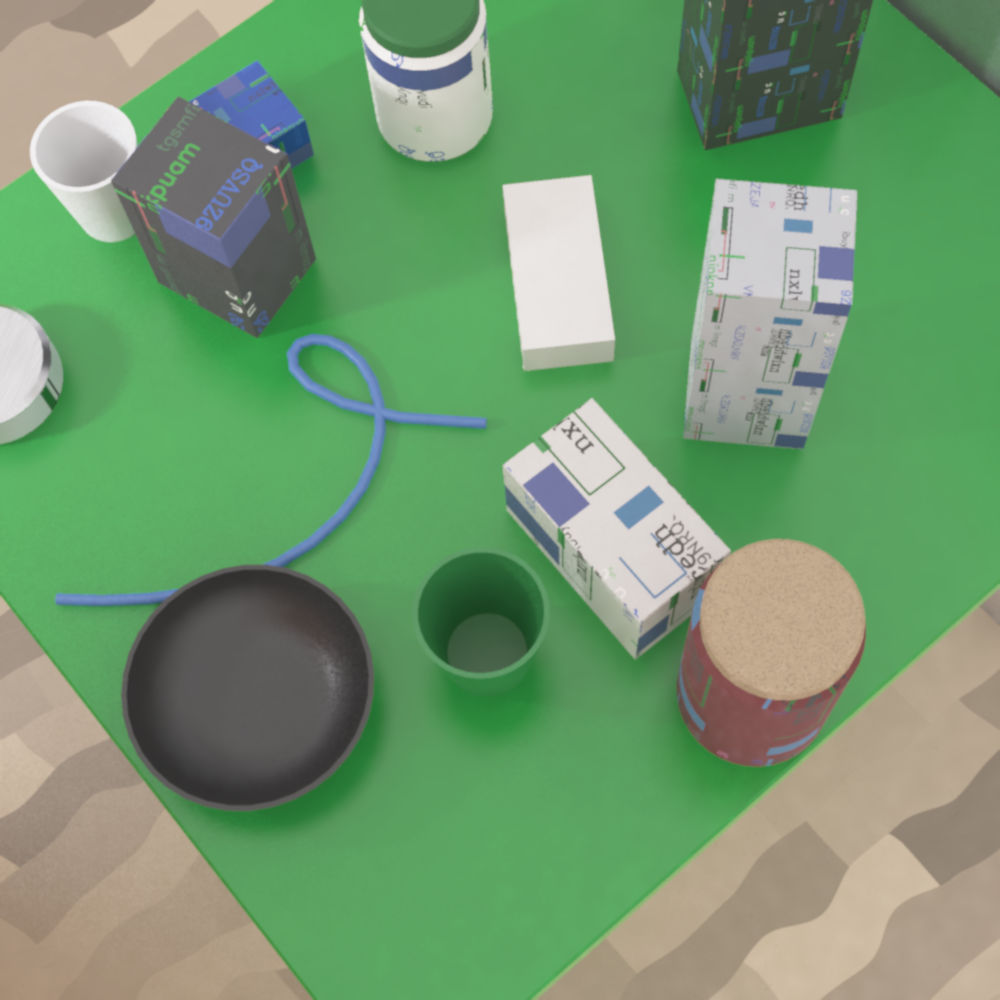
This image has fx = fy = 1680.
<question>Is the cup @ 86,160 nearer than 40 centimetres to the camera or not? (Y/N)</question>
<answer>N</answer>
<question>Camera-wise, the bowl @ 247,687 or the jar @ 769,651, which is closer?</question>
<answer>jar</answer>
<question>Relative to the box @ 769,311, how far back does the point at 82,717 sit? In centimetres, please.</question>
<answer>81</answer>
